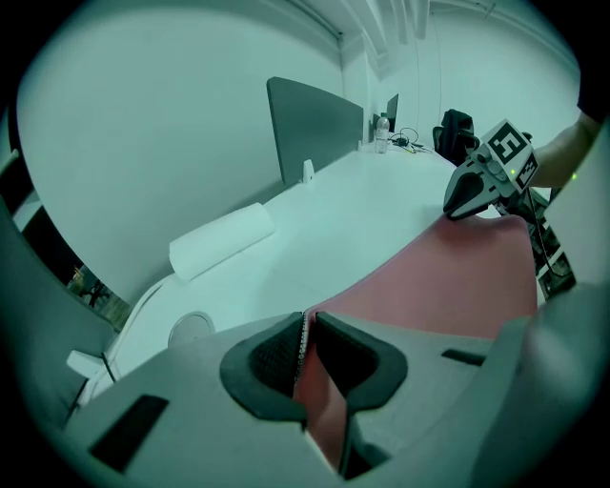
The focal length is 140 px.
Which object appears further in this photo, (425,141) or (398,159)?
(425,141)

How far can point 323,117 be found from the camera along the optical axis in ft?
1.156

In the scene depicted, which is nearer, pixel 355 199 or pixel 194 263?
pixel 194 263

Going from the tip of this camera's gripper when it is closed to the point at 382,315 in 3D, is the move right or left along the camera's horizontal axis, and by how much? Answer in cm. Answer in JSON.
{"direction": "right", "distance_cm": 6.4}

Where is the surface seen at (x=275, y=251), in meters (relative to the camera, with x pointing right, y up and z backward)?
(-0.043, -0.013, -0.197)

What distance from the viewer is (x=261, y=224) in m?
0.207

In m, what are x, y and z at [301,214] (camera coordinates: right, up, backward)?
(-0.009, 0.049, -0.259)

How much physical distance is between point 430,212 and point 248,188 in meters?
0.587

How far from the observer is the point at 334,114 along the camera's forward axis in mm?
396

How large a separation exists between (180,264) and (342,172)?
1.538 ft

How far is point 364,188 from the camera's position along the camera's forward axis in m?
0.326

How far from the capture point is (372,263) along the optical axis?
16.7 centimetres

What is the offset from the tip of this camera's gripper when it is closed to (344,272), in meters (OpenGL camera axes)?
(0.036, 0.018, -0.053)

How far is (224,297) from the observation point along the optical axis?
148 millimetres

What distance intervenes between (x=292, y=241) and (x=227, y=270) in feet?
0.324

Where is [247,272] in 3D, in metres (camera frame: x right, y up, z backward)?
(-0.076, -0.038, -0.174)

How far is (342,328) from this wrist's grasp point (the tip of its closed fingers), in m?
0.039

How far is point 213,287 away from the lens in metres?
0.159

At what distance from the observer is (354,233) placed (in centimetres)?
20.9

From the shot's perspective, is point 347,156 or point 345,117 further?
point 347,156

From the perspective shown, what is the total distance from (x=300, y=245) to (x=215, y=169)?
0.427 metres

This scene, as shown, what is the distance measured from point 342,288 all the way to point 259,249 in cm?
12.6

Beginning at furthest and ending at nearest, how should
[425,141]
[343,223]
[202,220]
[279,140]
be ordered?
[425,141] → [202,220] → [279,140] → [343,223]

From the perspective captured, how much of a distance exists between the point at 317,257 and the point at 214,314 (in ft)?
0.454

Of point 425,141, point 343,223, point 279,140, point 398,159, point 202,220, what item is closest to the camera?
point 343,223

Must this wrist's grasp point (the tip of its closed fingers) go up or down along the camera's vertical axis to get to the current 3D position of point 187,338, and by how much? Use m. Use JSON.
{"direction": "down", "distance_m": 0.050}

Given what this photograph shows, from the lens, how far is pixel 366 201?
0.913ft
